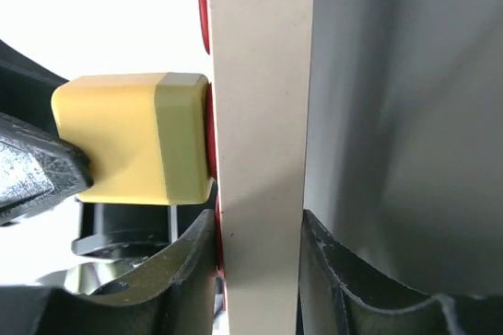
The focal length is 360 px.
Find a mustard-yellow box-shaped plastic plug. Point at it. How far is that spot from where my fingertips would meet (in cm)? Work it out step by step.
Where the fingertips would meet: at (261, 215), depth ≈ 14.9 cm
Mustard-yellow box-shaped plastic plug: at (136, 124), depth ≈ 10.7 cm
Ahead = object depth − fingertip depth = 10.7 − 14.9 = -4.2 cm
Right of the fingertips ≈ -3.6 cm
Down from the fingertips ≈ -3.3 cm
Total distance = √(ahead² + right² + down²) = √((-4.2)² + (-3.6)² + (-3.3)²) = 6.4 cm
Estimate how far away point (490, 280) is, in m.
0.080
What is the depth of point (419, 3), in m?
0.100
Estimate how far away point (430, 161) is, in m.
0.099
